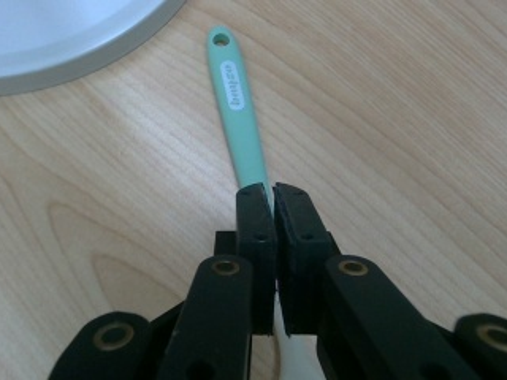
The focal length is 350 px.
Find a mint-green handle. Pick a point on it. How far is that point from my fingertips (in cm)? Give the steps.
Where the fingertips would meet: pixel (267, 216), depth ≈ 11.2 cm
Mint-green handle: pixel (225, 65), depth ≈ 15.4 cm
Forward = object depth - fingertip depth = 15.4 - 11.2 = 4.2 cm
Right of the fingertips ≈ -1.5 cm
Down from the fingertips ≈ -6.4 cm
Straight-line distance = √(forward² + right² + down²) = √(4.2² + (-1.5)² + (-6.4)²) = 7.8 cm
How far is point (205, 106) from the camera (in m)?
0.154
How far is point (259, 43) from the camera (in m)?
0.164
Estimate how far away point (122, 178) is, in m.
0.144
